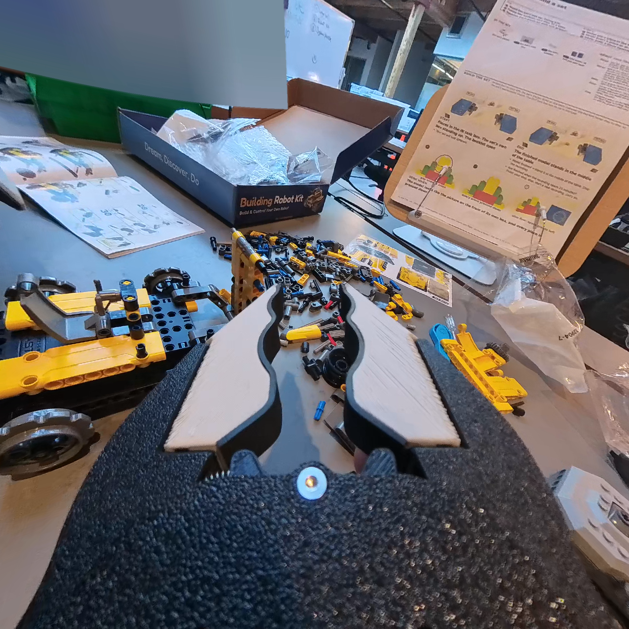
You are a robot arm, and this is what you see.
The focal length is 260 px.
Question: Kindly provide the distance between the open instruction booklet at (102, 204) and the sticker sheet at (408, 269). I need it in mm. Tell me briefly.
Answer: I'd say 455mm.

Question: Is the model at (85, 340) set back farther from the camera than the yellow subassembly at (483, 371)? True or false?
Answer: False

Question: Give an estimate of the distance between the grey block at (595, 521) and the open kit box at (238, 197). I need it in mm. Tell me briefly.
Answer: Roughly 448mm.

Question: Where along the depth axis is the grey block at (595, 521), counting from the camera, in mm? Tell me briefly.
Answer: Estimated at 165mm.

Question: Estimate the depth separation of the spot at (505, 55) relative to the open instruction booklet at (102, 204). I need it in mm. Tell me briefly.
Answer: My estimate is 103mm.

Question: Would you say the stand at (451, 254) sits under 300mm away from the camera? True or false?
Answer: False

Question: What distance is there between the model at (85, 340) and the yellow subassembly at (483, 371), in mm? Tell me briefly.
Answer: About 349mm, straight-line.

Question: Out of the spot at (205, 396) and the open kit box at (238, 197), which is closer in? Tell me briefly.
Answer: It looks like the spot at (205, 396) is nearer.

